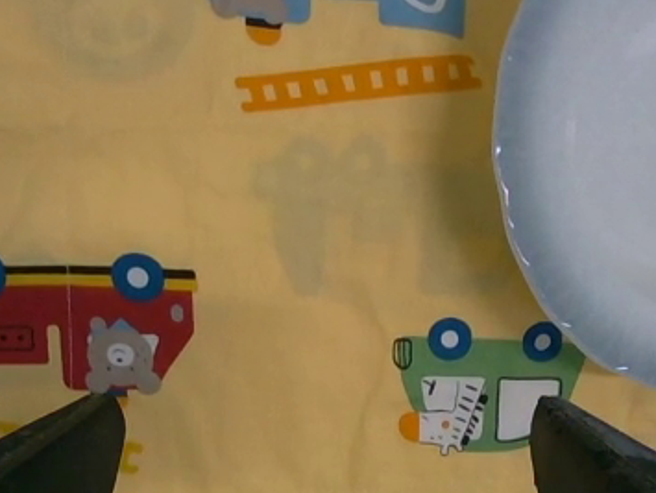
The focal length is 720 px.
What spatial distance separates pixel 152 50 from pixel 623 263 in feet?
0.64

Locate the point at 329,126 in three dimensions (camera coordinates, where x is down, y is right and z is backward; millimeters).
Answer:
(-44, 1, -277)

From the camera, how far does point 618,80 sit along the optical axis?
0.941 ft

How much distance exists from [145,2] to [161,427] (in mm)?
153

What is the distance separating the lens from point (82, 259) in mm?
263

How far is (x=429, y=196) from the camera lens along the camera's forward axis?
286mm

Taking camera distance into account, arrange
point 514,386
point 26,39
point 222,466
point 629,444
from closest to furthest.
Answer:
point 629,444 < point 26,39 < point 222,466 < point 514,386

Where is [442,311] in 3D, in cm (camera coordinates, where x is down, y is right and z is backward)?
(2.7, 4.7, -29.1)

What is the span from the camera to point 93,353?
0.27 m

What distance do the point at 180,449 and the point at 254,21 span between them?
0.530 feet

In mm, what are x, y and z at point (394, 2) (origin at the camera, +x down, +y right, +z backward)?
(-89, 25, -278)

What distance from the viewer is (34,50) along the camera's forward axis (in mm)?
256

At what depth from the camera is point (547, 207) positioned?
0.26m

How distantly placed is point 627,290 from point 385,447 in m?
0.12

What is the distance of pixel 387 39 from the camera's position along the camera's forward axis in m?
0.28

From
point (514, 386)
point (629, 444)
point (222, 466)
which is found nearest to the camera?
point (629, 444)

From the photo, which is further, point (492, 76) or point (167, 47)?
point (492, 76)

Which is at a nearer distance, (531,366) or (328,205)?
(328,205)

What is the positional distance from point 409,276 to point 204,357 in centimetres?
8.6

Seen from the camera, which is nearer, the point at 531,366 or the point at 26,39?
the point at 26,39

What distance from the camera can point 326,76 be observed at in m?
0.28

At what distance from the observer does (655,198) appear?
0.966 feet

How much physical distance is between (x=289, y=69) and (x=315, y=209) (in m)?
0.05
